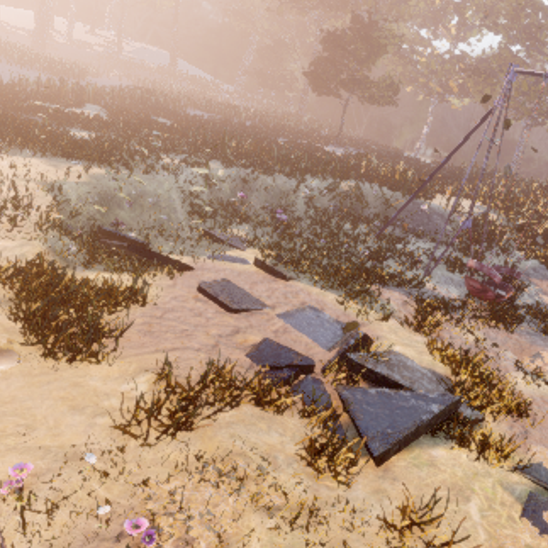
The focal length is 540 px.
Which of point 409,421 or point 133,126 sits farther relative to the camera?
point 133,126

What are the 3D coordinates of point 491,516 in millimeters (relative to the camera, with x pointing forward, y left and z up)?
(6169, -2659, -2973)

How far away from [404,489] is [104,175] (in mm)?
12049

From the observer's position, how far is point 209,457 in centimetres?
609

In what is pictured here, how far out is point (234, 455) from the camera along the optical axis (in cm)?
619

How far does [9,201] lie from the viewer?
12528 millimetres

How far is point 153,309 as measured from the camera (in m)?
10.4

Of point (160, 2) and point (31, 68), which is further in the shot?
point (160, 2)

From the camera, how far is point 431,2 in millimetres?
53887

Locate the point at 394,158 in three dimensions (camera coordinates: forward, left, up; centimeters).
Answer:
(3671, -840, 782)

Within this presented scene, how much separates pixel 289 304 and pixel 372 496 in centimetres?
587

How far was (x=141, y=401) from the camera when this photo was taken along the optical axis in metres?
6.98

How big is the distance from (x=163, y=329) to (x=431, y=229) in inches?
570

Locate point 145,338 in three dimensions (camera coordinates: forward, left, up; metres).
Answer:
(9.25, 2.03, -1.08)

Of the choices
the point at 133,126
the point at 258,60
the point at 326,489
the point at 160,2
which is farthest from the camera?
the point at 160,2

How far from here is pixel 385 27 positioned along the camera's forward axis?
38.7m

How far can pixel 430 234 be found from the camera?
2110 centimetres

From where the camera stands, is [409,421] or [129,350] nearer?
[409,421]

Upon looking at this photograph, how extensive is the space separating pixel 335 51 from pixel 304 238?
86.9 ft

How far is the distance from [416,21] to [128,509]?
60392mm

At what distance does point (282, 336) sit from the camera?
399 inches

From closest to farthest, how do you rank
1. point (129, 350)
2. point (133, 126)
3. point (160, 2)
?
point (129, 350) → point (133, 126) → point (160, 2)

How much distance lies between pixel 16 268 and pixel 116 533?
20.2 ft
